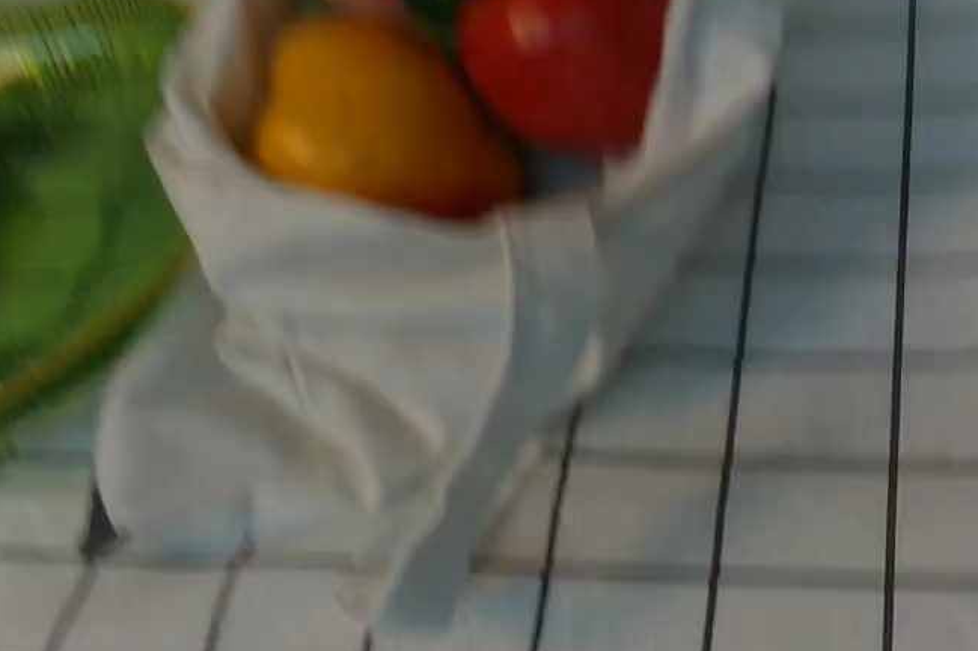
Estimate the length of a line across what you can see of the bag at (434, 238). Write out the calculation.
Physical size ≈ 15.5 cm
Edges: (154, 163), (656, 298)
Size in the image = √((656 - 154)² + (298 - 163)²) = 520 px
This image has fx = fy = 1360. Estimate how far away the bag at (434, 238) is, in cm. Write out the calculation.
Distance = focal length · physical size / size in the image = 1360 · 15.5 / 520 = 40.5 cm
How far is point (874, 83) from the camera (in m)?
0.491
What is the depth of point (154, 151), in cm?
42.6
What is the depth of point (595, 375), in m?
0.399
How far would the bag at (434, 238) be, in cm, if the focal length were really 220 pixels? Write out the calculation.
Distance = focal length · physical size / size in the image = 220 · 15.5 / 520 = 6.6 cm
